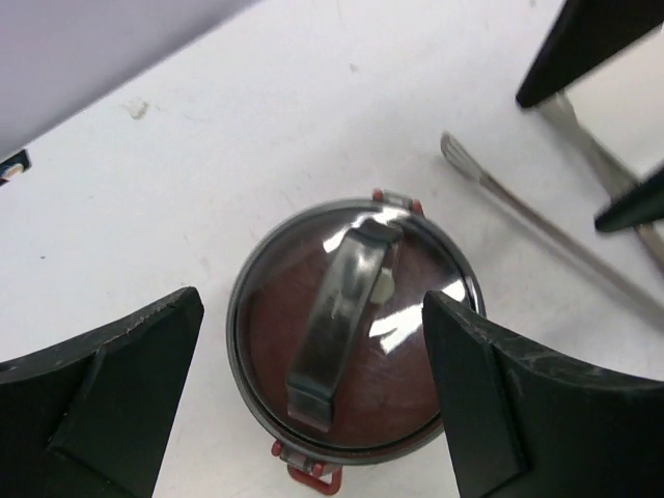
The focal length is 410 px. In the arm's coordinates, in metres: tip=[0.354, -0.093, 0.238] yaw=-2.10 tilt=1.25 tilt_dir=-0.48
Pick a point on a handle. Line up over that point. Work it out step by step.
Handle: pixel (354, 272)
Spot straight below the gripper: (329, 322)
Gap right in the image ≈ 0.012 m
Gap up in the image ≈ 0.022 m
Image right, in the arm's axes = (cos(yaw), sin(yaw)) = (cos(-2.10), sin(-2.10)) = (-0.505, -0.863)
Image up, in the arm's axes = (-sin(yaw), cos(yaw)) = (0.863, -0.505)
Move = gap right · image right + gap up · image up = 0.012 · (-0.505, -0.863) + 0.022 · (0.863, -0.505) = (0.013, -0.021) m
Goal = tip + move = (0.354, -0.093) + (0.013, -0.021) = (0.367, -0.114) m
Distance to move = √(0.013² + (-0.021)²) = 0.025 m
Lined up before the move (within 0.02 m)? 0.025 ≥ 0.02, so no
